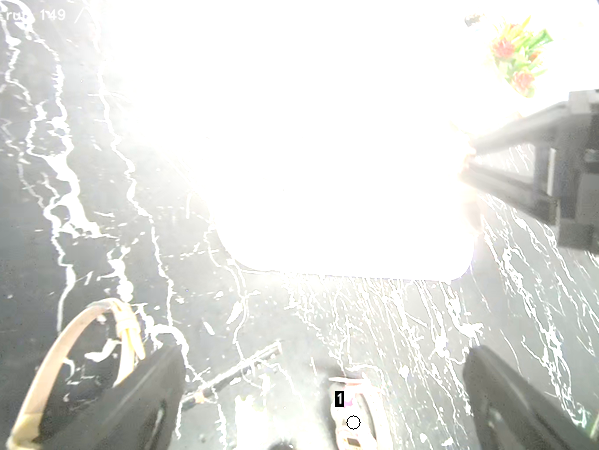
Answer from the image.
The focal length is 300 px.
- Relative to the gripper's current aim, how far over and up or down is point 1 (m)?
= right by 0.020 and down by 0.147
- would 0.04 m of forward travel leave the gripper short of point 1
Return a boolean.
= true
